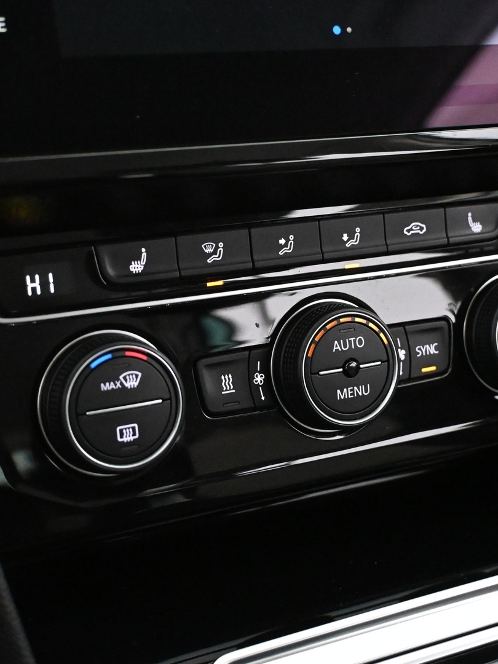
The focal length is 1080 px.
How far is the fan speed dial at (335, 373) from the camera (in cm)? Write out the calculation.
Endpoints: (335, 299), (335, 432)
True size ≈ 4.3 cm
Size in the image = 432 - 299 = 133 px
Distance from the camera = focal length * true size / size in the image = 1080 * 4.3 / 133 = 34.9 cm
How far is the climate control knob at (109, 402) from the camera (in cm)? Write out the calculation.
Endpoints: (37, 404), (183, 404)
True size ≈ 4.2 cm
Size in the image = 183 - 37 = 146 px
Distance from the camera = focal length * true size / size in the image = 1080 * 4.2 / 146 = 31.1 cm
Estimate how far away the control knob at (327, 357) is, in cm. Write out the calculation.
Endpoints: (333, 298), (333, 433)
True size ≈ 4.3 cm
Size in the image = 433 - 298 = 135 px
Distance from the camera = focal length * true size / size in the image = 1080 * 4.3 / 135 = 34.4 cm
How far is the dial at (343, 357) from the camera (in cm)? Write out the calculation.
Endpoints: (333, 298), (333, 433)
True size ≈ 4.3 cm
Size in the image = 433 - 298 = 135 px
Distance from the camera = focal length * true size / size in the image = 1080 * 4.3 / 135 = 34.4 cm
